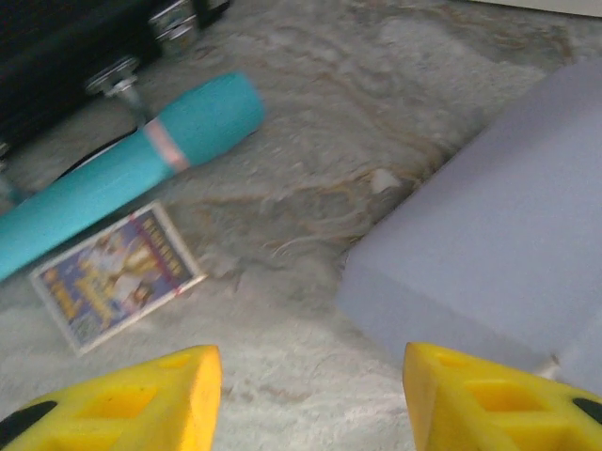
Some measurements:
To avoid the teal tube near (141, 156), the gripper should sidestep right.
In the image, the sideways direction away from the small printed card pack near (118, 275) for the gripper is right.
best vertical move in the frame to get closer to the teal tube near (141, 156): up
